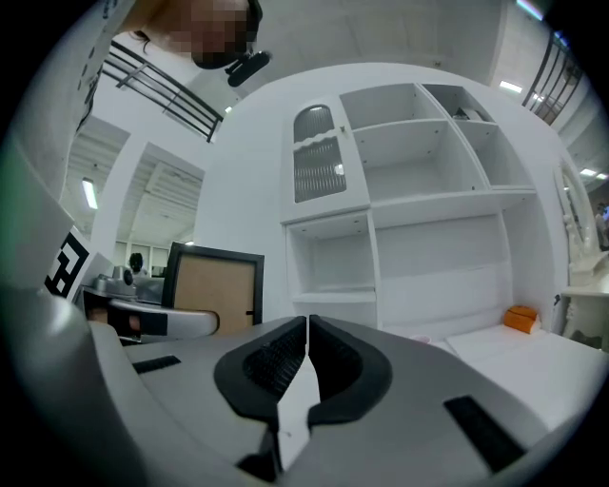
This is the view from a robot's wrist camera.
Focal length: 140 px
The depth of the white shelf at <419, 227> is 54.2 cm.
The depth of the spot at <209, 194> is 135.6 cm.
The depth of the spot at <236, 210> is 107.7 cm.
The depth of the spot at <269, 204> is 92.6 cm.
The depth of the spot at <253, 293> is 16.2 cm.
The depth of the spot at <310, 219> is 47.8 cm.
